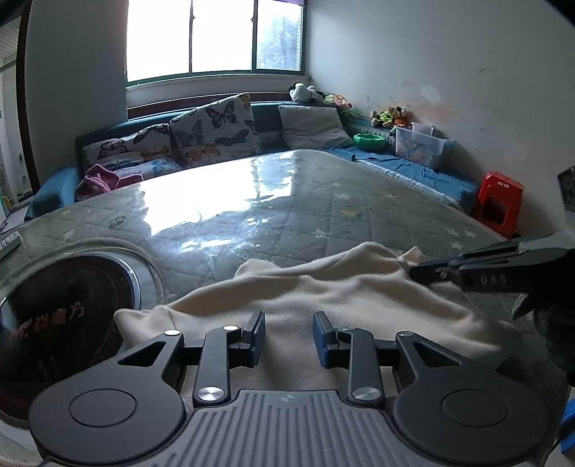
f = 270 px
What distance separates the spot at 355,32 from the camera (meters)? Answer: 1.899 m
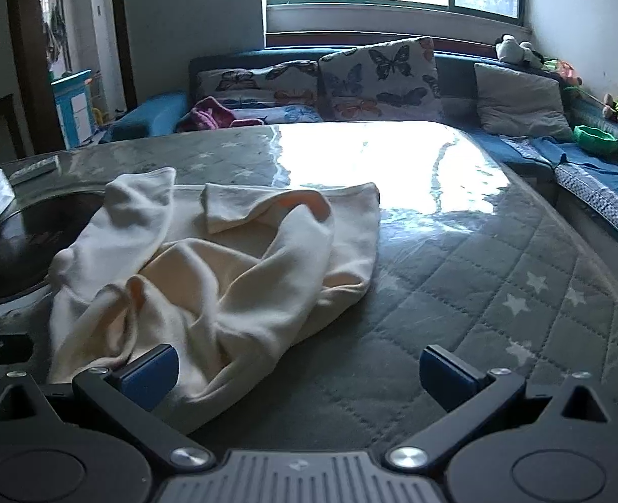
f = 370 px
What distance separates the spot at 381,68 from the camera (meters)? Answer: 1.687 m
